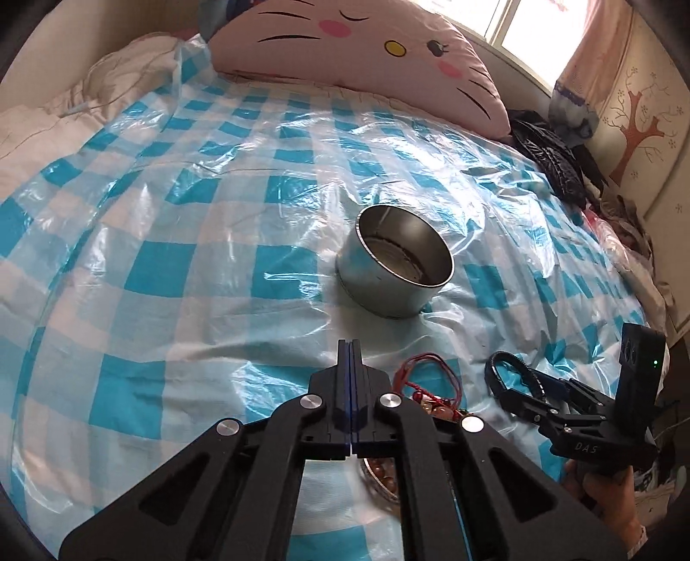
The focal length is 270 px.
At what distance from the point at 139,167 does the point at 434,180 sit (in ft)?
1.483

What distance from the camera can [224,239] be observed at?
21.6 centimetres

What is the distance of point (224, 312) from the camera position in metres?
0.178

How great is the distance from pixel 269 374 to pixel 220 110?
53.6 centimetres

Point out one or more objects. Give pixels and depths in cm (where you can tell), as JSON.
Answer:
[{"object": "black jacket", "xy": [552, 159], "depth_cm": 69.6}, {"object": "blue-and-white checked plastic sheet", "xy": [172, 267], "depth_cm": 18.9}, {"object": "pink cat-face pillow", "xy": [366, 46]}, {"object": "round metal tin", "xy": [379, 280], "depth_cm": 20.1}]

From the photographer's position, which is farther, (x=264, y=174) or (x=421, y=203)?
(x=421, y=203)

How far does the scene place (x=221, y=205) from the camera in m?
0.239

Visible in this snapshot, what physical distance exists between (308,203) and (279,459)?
10.00 inches

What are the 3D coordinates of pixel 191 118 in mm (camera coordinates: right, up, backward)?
(-287, 309, -373)

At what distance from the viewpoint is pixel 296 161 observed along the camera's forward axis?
338 millimetres

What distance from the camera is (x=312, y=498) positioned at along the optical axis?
0.102 metres

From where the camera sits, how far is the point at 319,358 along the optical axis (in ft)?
0.577

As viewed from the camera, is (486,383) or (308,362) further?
(486,383)

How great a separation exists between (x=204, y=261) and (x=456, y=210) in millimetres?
332

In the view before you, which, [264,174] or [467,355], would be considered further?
[264,174]

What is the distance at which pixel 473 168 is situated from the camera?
559 millimetres

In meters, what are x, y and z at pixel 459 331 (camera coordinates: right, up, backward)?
(0.111, -0.048, -0.235)

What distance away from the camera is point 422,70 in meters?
0.613
